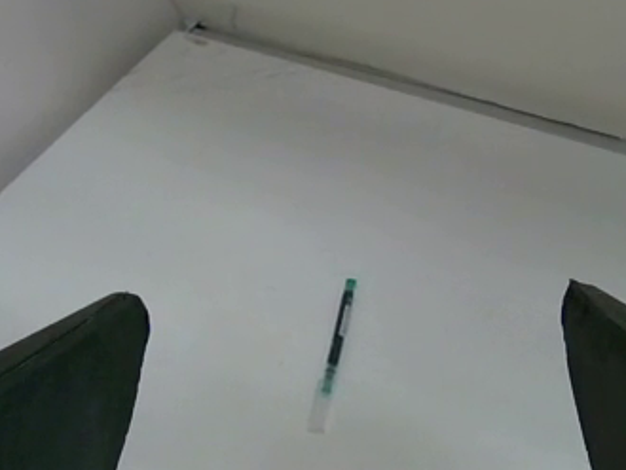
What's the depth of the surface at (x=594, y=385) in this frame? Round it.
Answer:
That's 0.13 metres.
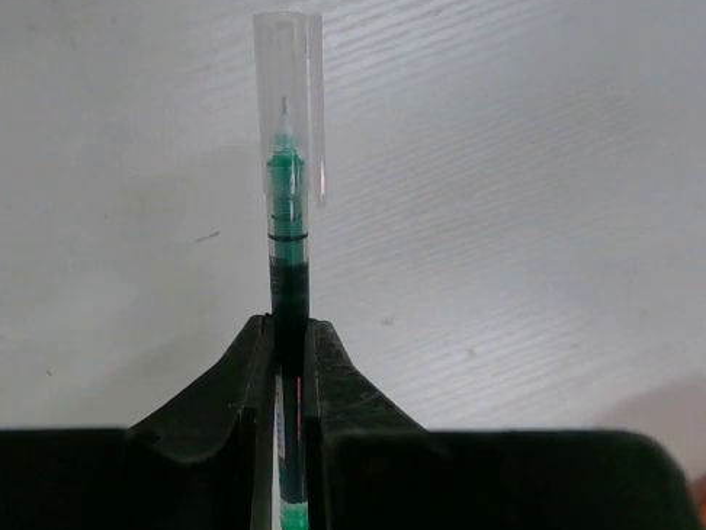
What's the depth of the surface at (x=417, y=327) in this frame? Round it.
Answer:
That's 0.25 metres.
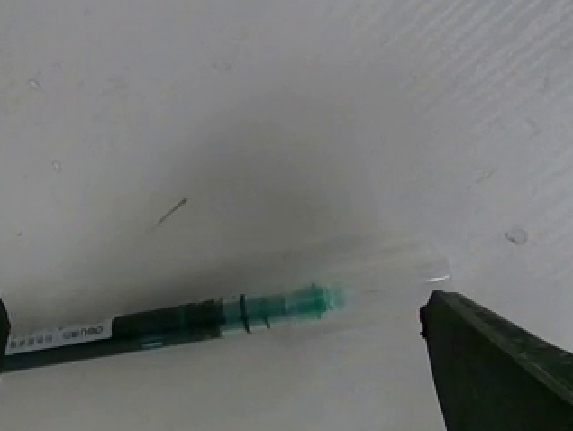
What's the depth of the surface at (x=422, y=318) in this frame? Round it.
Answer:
That's 0.17 metres.
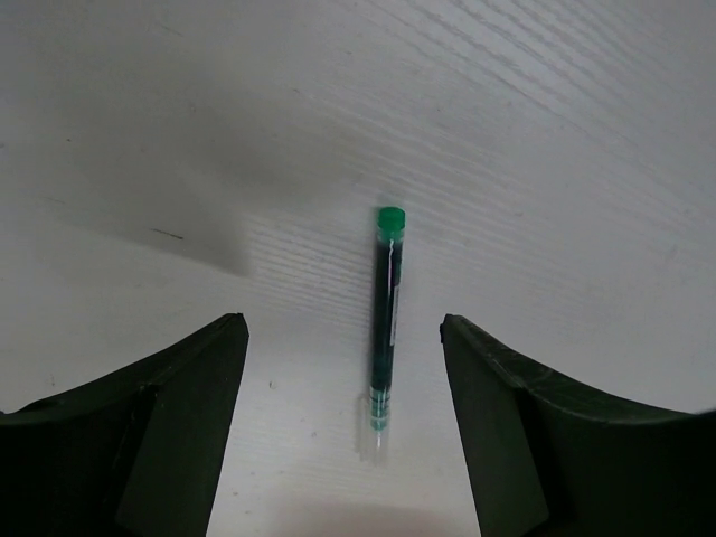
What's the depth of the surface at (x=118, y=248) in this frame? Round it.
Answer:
That's 0.15 metres.
